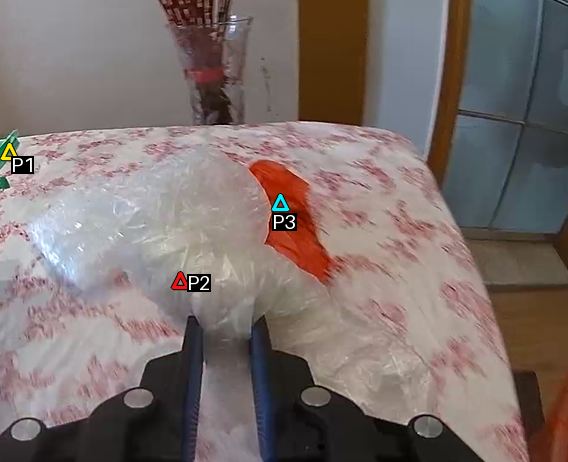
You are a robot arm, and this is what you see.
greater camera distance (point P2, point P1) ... point P1
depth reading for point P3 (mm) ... 271
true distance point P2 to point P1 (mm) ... 194
